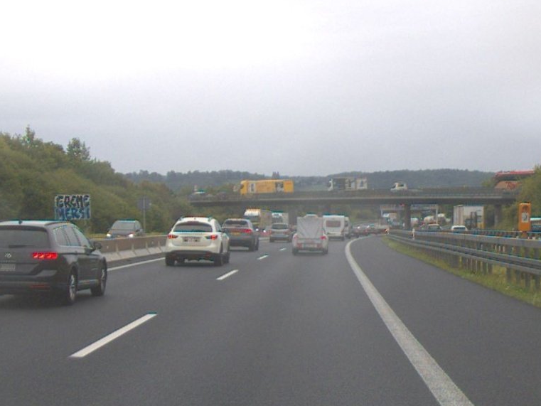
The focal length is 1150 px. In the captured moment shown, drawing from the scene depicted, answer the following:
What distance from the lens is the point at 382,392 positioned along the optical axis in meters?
10.3

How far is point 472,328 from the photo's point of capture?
16806 mm

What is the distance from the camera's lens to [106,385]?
35.5 ft

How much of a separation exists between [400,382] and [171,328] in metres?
6.03

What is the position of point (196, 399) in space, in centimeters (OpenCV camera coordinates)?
(-64, 162, 995)

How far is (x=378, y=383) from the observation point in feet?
36.2

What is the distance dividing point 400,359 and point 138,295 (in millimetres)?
12021

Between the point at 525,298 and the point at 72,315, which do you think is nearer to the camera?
the point at 72,315

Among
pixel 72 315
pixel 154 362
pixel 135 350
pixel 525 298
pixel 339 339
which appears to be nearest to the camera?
pixel 154 362

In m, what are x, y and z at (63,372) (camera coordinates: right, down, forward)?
(-2.09, 1.64, 11.73)

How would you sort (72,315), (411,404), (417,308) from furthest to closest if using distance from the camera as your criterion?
(417,308), (72,315), (411,404)

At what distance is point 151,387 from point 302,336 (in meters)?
5.08

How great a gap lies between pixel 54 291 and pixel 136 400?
10.1 meters

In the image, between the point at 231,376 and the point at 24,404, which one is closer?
the point at 24,404

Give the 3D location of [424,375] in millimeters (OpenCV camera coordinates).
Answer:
(1545, 1647, 11421)

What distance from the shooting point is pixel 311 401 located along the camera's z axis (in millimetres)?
9915

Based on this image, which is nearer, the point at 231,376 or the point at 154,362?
the point at 231,376

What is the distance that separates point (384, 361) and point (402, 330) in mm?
3820

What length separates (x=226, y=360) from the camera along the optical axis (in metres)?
13.0

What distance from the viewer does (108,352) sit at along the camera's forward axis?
13.7 m

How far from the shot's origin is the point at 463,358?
1292cm

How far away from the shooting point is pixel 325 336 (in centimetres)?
1562

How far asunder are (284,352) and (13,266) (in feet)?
24.7
